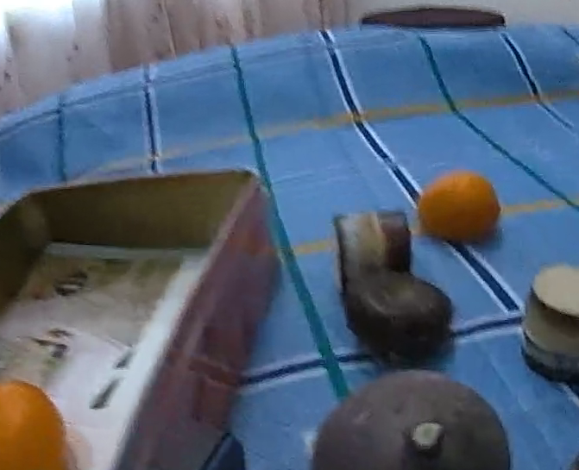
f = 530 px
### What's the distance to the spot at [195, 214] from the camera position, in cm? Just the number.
25.5

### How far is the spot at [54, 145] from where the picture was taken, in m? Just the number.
0.406

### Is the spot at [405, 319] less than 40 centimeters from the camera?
yes

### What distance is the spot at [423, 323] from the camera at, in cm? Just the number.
17.6

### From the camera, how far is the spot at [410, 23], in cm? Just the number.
192.1

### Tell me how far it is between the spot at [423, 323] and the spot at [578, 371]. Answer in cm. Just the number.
5.8

